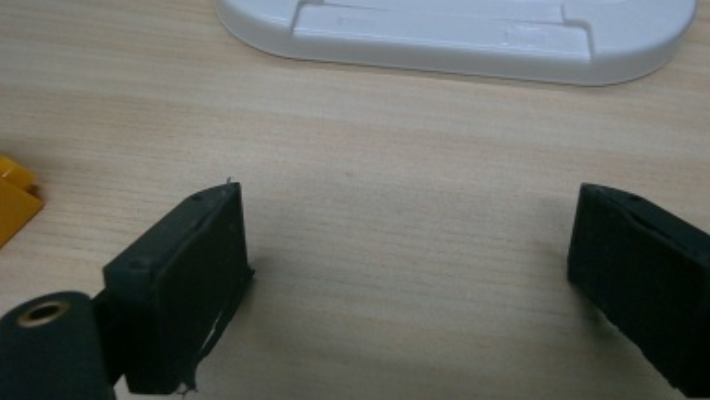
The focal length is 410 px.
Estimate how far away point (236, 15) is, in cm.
13.2
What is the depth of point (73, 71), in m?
0.13
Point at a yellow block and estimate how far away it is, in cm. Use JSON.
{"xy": [0, 209], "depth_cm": 10.0}
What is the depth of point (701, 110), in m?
0.12
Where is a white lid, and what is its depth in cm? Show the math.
Pixel: (461, 17)
Edge pixels: (222, 19), (690, 19)
Apparent span = 690 - 222 = 468 px
Real span ≈ 15.1 cm
Depth = focal length × real span / apparent span = 410 × 15.1 / 468 = 13.2 cm
